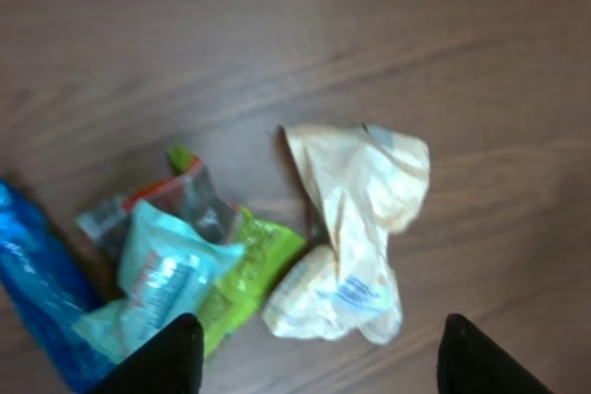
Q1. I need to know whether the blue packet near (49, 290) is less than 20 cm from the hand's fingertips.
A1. no

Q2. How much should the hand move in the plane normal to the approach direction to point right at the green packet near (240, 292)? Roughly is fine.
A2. It's 0.06 m to the left and 0.16 m down.

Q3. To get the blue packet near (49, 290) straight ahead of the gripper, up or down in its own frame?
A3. For pointing at the blue packet near (49, 290), the required vertical shift in the tool frame is down.

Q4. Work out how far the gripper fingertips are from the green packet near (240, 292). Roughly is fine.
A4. The gap is 0.26 m.

